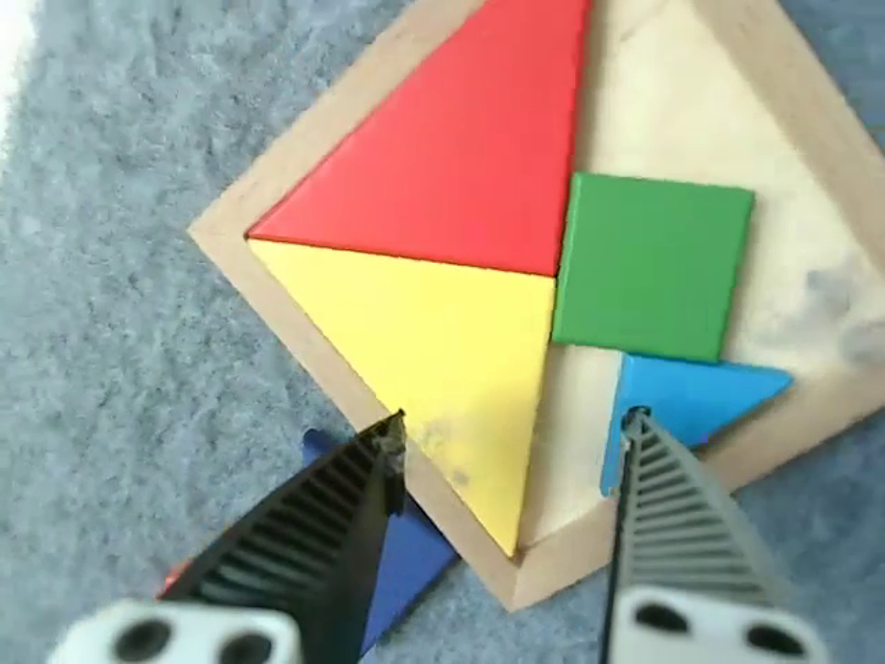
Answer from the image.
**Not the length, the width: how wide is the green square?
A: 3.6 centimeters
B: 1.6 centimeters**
A: 3.6 centimeters

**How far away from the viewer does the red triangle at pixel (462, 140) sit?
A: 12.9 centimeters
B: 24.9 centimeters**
A: 12.9 centimeters

